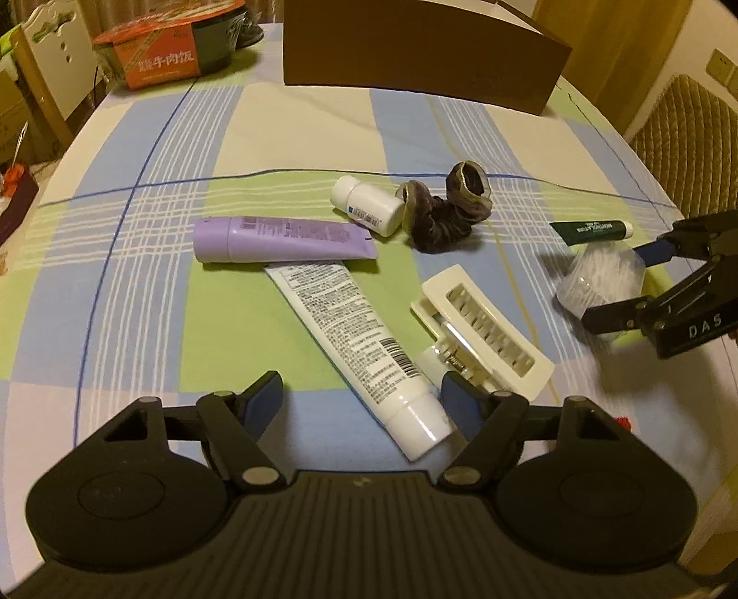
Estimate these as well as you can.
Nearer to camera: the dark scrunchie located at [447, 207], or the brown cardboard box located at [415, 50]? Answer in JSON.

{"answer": "dark scrunchie"}

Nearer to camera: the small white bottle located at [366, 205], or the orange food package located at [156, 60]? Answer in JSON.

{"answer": "small white bottle"}

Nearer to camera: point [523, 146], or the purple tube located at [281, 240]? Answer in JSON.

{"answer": "purple tube located at [281, 240]"}

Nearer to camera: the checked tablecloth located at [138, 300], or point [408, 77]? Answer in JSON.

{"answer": "checked tablecloth located at [138, 300]"}

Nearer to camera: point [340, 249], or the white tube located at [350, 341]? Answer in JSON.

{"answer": "white tube located at [350, 341]"}

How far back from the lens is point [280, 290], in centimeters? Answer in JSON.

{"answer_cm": 19.9}

